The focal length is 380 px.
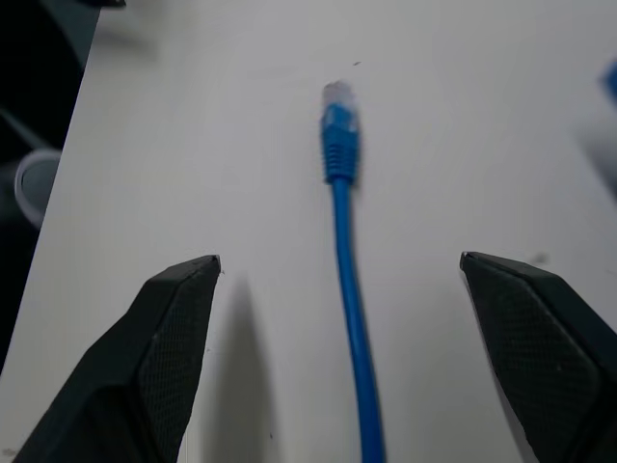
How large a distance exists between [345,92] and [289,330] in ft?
0.322

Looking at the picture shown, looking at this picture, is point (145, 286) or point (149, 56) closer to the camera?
point (145, 286)

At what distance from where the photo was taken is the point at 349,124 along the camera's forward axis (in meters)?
0.138

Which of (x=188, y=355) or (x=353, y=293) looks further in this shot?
(x=353, y=293)

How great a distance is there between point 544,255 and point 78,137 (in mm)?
185

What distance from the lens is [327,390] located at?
10.2cm

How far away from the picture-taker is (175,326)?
71 mm

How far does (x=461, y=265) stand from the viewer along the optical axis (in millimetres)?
97

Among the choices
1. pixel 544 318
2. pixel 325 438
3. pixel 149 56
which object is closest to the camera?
pixel 544 318

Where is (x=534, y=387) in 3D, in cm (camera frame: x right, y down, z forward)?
(4.4, 3.0, 7.3)

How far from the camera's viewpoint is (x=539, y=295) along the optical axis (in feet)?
0.232

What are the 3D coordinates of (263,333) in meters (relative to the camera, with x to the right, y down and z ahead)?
(-0.012, 0.030, 0.111)

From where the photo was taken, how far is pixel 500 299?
83 millimetres

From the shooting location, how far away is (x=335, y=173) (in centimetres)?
12.7

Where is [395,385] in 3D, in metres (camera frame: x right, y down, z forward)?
(0.023, 0.040, 0.098)

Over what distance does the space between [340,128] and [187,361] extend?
9.2cm

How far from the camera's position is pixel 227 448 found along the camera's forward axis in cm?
9.9

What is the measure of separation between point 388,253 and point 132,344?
0.257 feet

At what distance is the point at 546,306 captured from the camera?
0.068m

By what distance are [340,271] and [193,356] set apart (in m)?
0.049

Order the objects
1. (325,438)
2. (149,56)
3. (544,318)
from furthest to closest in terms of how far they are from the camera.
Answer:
(149,56) > (325,438) > (544,318)

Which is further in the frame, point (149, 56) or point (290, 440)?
point (149, 56)

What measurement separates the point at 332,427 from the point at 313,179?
7.9 cm
